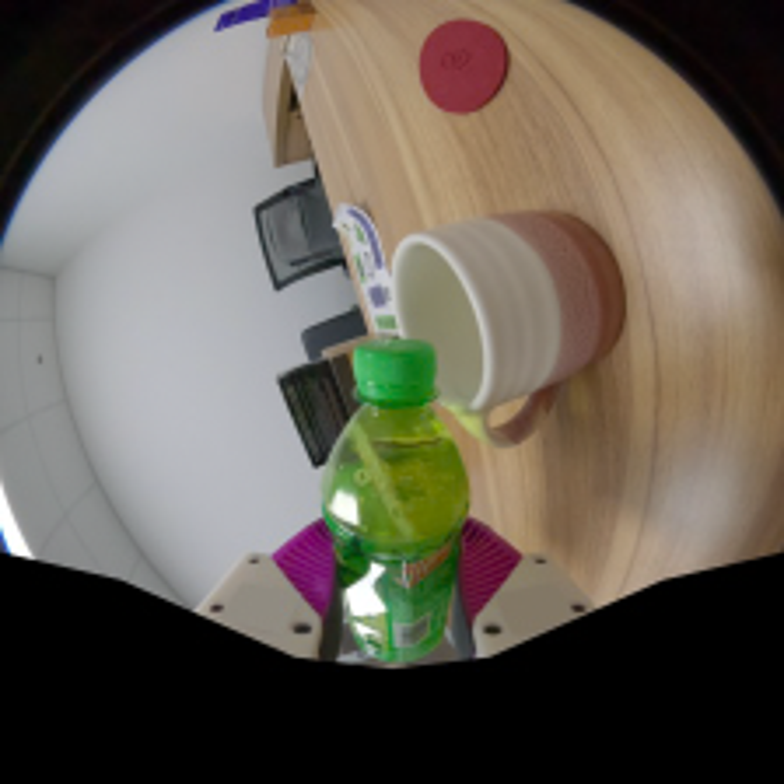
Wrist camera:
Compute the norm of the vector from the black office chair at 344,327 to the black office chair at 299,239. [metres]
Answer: Best guess: 0.445 m.
